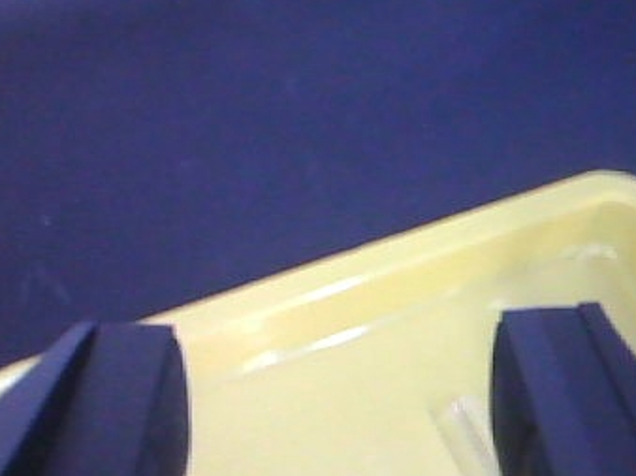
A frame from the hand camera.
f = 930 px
1. Along the viewing direction, how far away is the surface at [132, 44]? Answer in a sentence.
Seen from the camera, the surface at [132, 44] lies at a depth of 0.462 m.
2. What's the depth of the surface at [467, 66] in this frame? Answer in a sentence.
By my estimate, the surface at [467, 66] is 0.491 m from the camera.
3. From the viewpoint of this shot, is the surface at [606, 343] under 0.057 m away?
no
